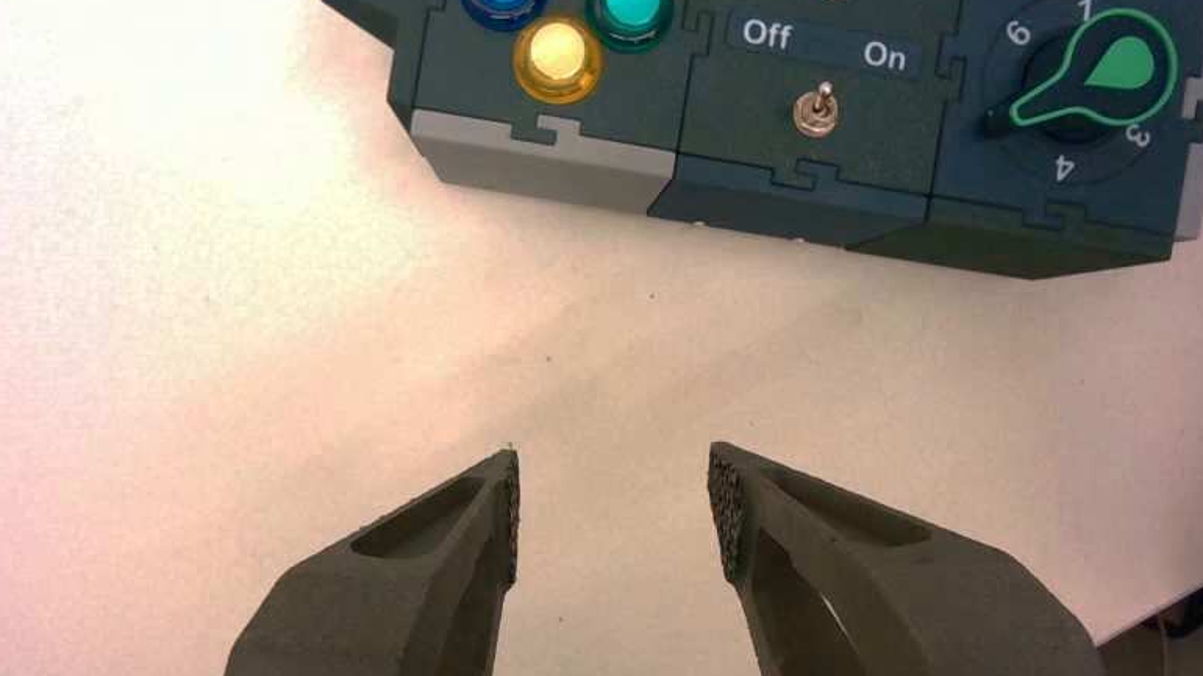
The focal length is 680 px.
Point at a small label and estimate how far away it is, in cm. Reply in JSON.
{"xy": [886, 56], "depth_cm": 25.8}
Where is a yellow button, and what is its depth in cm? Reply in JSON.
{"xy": [555, 53], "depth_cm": 24.5}
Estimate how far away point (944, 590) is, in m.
0.076
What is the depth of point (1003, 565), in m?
0.080
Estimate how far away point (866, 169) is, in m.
0.259
